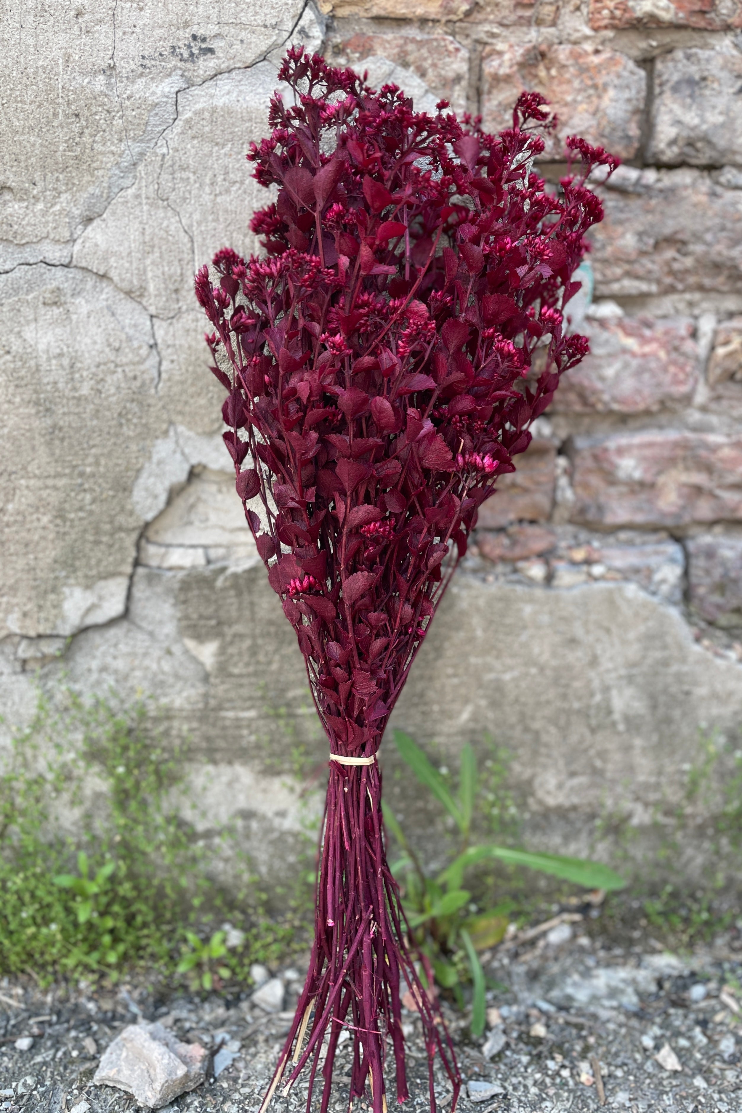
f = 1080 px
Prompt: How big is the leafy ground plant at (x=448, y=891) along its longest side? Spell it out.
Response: twenty-two centimetres

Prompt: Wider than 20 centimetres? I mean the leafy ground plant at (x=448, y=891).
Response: no

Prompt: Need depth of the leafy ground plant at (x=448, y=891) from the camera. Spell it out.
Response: seventy-seven centimetres

